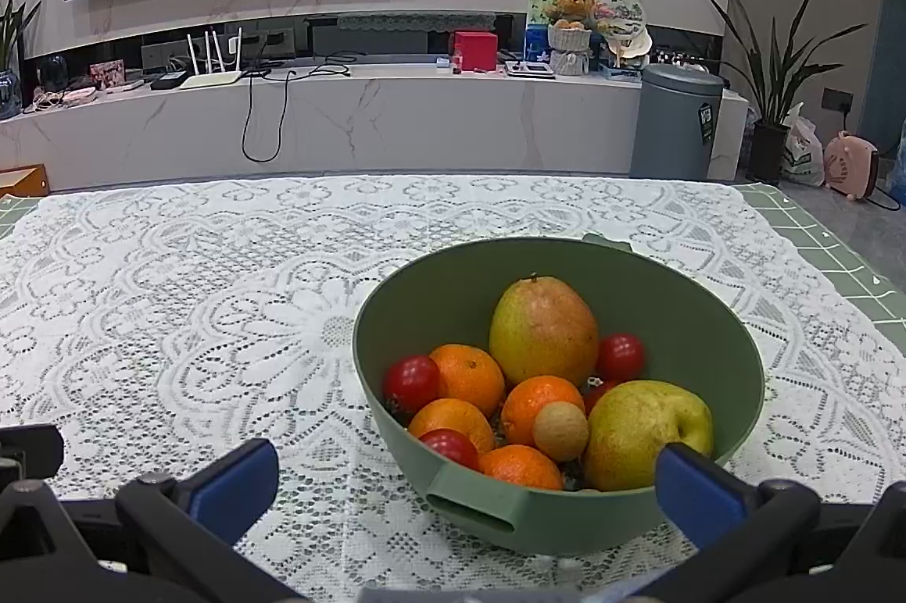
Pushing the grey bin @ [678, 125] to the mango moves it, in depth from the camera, closer
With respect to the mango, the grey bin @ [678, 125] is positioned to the right in the frame.
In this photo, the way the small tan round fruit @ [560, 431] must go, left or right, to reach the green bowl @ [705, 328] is right.
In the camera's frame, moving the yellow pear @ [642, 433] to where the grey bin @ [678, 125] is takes 0.534 meters to the right, 0.586 meters up and 1.334 meters forward.
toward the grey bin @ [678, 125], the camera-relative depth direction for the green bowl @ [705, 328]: farther
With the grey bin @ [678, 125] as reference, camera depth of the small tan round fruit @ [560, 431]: closer.
